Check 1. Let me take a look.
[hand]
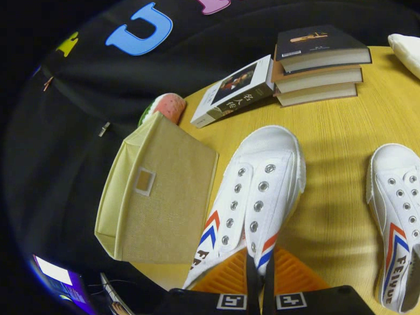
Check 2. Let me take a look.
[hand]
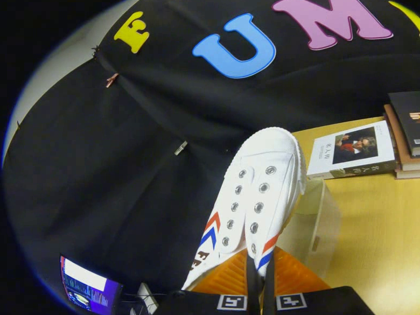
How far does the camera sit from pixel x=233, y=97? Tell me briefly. 0.831m or so.
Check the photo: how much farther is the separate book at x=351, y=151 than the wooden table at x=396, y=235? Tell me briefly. That's about 0.206m.
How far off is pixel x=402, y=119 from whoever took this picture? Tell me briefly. 0.232m from the camera.
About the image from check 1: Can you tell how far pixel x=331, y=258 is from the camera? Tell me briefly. It's roughly 0.148m from the lens.
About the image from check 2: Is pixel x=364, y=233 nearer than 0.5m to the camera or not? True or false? true
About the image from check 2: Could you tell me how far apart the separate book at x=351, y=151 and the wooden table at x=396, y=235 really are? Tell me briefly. ~0.299m
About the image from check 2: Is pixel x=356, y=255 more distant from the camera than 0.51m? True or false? false
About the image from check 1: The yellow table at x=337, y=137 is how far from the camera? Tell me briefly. It's roughly 0.228m from the lens.
